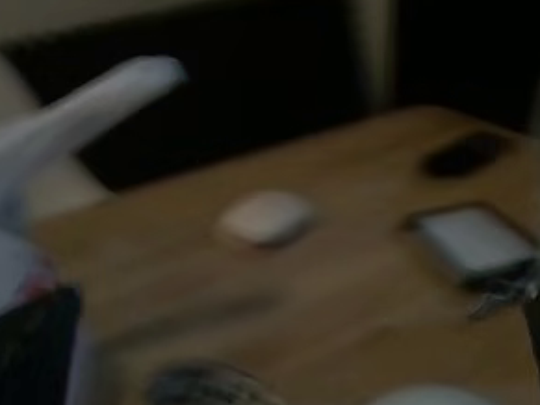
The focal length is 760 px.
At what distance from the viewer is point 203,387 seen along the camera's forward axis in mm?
334

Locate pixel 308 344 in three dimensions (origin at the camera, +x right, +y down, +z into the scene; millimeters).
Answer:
(22, 80, 424)

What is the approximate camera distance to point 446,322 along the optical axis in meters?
0.43

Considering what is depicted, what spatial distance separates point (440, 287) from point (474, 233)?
6.4 cm

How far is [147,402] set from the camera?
12.37 inches

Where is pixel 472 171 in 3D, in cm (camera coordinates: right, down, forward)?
(16.4, -2.5, 61.6)

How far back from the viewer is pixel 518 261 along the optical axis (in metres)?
0.47

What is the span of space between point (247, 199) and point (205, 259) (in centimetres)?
6.2

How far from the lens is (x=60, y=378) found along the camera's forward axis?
3.74 inches

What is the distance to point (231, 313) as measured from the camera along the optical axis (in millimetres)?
455

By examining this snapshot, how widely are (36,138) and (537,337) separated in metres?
0.29

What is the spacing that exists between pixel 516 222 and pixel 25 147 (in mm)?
343

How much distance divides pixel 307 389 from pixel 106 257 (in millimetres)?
197

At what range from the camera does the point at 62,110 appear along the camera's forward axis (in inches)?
13.95

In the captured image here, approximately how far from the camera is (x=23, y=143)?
34.6 cm

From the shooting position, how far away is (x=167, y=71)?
0.36 meters

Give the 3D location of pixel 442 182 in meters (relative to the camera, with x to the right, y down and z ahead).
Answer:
(0.136, -0.016, 0.600)

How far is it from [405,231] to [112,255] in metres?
0.20
